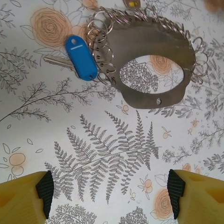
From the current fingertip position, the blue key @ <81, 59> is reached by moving 29mm to the left, 39mm up and 123mm forward.
